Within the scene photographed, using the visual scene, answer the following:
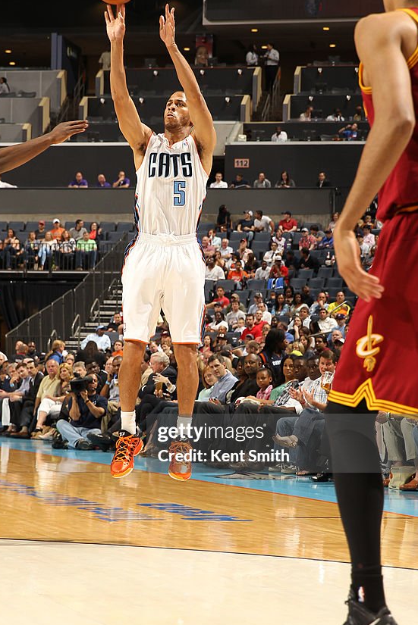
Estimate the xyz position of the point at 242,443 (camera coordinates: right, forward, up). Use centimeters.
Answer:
(38, 1073, -148)

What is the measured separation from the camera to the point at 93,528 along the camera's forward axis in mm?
6432

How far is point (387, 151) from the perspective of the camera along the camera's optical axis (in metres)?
2.66

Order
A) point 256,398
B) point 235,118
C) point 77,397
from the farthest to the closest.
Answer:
point 235,118, point 77,397, point 256,398

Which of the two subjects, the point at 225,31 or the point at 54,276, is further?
the point at 225,31

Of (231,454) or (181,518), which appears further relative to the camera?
(231,454)

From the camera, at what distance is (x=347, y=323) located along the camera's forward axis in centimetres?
1413

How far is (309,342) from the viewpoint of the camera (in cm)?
1204

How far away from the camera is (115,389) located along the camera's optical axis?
42.6 ft

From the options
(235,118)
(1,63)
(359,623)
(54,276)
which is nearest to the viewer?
(359,623)

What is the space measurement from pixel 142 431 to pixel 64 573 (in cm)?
719

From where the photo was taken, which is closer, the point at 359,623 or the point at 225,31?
the point at 359,623

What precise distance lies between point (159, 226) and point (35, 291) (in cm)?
1801

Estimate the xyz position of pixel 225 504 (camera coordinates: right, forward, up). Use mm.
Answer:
(138, 7886, -1599)

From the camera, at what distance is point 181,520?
6864 millimetres

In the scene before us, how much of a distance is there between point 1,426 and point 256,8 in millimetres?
20085

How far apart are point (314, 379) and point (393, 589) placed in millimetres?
5455

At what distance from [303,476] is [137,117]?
5.20m

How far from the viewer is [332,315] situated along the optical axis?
14832mm

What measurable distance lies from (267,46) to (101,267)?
15216 mm

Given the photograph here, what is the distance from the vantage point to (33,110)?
30752 mm

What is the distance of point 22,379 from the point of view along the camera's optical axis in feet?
52.9

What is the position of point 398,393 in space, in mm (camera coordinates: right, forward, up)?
(560, 2814, -240)
